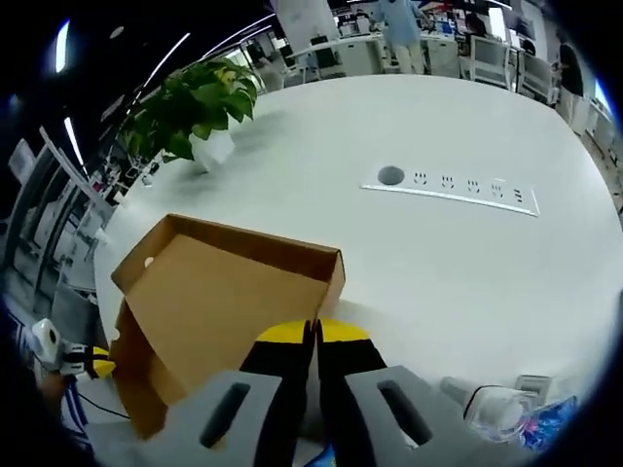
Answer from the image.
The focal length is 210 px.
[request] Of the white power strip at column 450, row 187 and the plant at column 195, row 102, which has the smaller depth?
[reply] white power strip
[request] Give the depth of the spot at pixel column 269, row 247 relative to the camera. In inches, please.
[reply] 7.3
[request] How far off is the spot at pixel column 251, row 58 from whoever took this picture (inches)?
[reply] 148.2
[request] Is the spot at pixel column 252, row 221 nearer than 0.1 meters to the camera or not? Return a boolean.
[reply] false
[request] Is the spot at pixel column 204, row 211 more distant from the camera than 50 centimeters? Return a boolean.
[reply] false
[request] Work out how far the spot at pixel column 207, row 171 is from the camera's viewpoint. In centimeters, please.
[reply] 50.4
